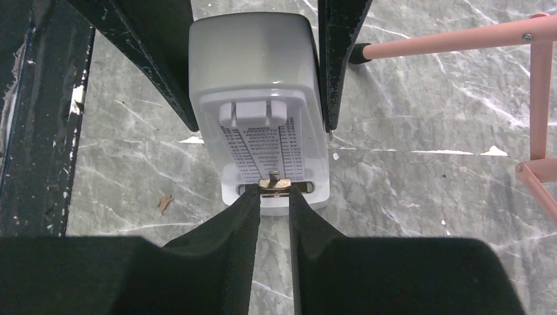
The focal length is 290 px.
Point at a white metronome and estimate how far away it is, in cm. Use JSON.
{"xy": [254, 88], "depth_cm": 8.5}
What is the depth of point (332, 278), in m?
0.033
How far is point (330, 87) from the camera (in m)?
0.102
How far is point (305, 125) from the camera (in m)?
0.103
